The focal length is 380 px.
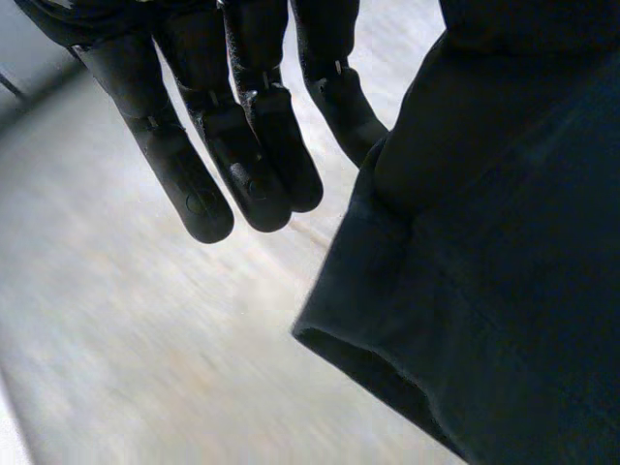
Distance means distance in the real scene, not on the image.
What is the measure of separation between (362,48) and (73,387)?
3.158ft

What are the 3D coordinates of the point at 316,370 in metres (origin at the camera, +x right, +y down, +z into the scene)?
(0.008, 0.200, 0.563)

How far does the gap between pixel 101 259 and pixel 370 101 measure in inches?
26.65

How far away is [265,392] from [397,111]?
60.2 cm

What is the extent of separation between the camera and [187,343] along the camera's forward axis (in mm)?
646

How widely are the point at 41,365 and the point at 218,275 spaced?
1.232 feet

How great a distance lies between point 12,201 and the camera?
1000 millimetres

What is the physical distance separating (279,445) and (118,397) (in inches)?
11.69

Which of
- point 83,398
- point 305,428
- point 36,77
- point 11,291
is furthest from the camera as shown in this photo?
point 36,77

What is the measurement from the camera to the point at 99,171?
97.1cm

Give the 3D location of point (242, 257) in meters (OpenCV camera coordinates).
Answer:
(-0.127, 0.040, 0.709)

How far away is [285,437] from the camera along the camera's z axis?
0.526 metres

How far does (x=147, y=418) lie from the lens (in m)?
0.596

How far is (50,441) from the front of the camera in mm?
622

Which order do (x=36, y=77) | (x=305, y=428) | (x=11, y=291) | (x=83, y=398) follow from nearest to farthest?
(x=305, y=428) < (x=83, y=398) < (x=11, y=291) < (x=36, y=77)

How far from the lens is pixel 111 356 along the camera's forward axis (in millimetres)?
675

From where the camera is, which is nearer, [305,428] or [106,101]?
[305,428]

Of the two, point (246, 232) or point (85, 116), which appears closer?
point (246, 232)

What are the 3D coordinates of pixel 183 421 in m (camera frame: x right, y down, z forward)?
(-0.195, 0.285, 0.577)

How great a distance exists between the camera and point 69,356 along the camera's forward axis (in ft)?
2.293

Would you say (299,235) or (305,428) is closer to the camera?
(305,428)

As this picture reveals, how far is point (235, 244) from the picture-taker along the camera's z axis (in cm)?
73.0

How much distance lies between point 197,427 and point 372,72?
31.85 inches
